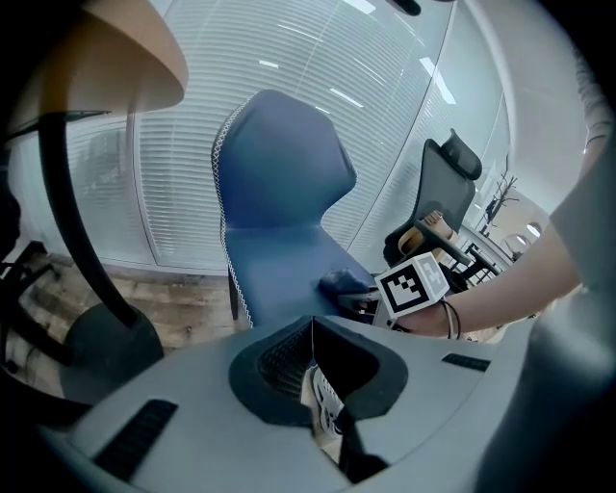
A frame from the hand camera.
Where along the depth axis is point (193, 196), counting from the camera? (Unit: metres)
About 0.443 metres from the camera.

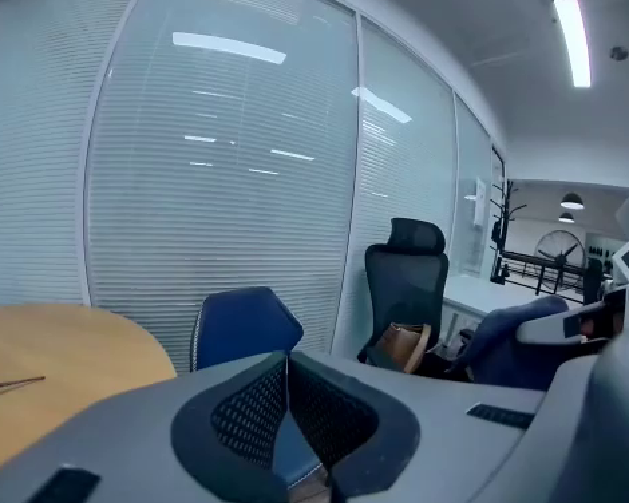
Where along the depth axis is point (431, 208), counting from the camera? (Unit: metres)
About 1.276 metres from the camera.

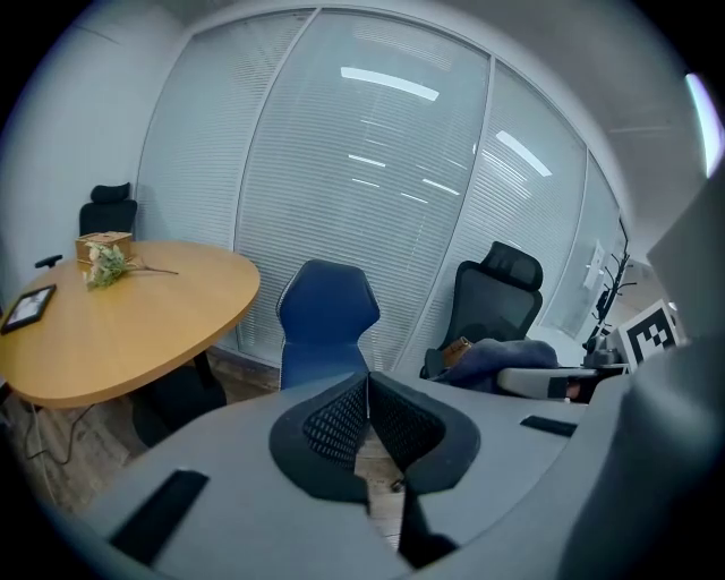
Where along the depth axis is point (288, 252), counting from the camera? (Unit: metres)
About 0.763 metres from the camera.

